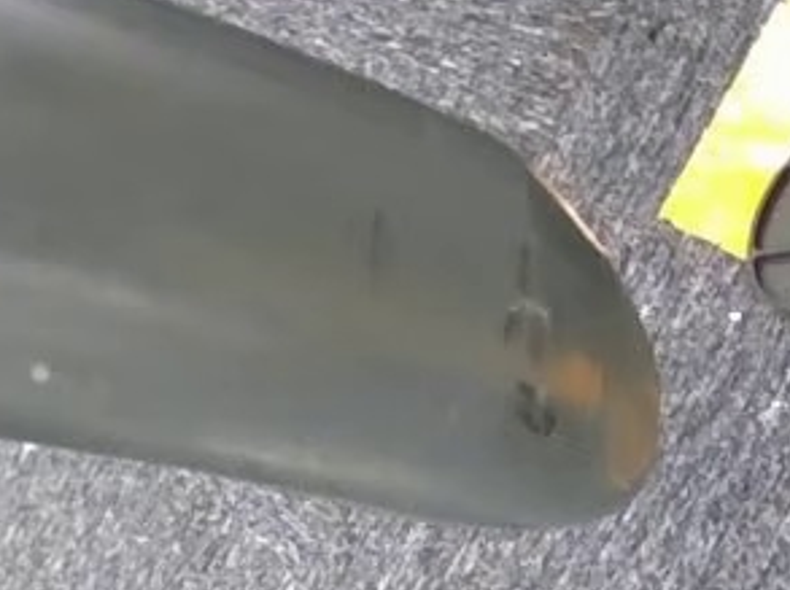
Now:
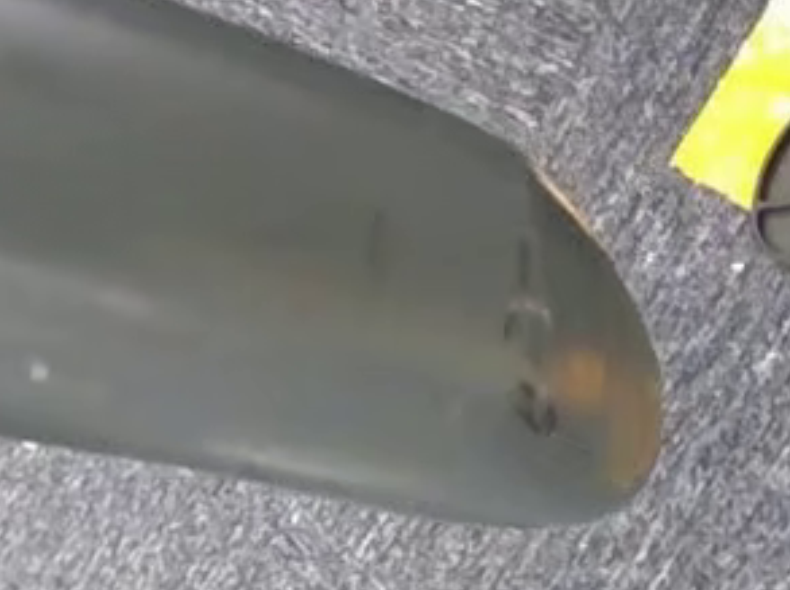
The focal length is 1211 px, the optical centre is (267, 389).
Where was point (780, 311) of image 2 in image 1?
[782, 359]
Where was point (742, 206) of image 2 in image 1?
[736, 254]
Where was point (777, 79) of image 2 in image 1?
[761, 129]
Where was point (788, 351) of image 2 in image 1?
out of view
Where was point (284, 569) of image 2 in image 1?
out of view
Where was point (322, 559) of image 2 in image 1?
out of view
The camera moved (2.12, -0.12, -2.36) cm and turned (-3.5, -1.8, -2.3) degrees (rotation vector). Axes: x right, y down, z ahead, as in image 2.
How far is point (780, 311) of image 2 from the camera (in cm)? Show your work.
Same point in image 1: (782, 359)
Lens distortion: small
With the camera's turn undone = (782, 359) rotated by (3.5, 1.8, 2.3) degrees = (831, 306)
Disparity in x = 831 - 780 = 51 px
Pixels from centre = 831 - 267 = 564 px
Depth = (focal length * move right - pixels from centre * move ahead) / disparity = (1211 * 2.12 - 564 * (-2.36)) / 51 = (2567.32 - (-1331.04)) / 51 = 3898.36 / 51 = 76.4 cm
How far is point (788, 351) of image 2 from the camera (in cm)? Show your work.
Same point in image 1: out of view, so can't triangulate
Estimated depth: about 76.4 cm
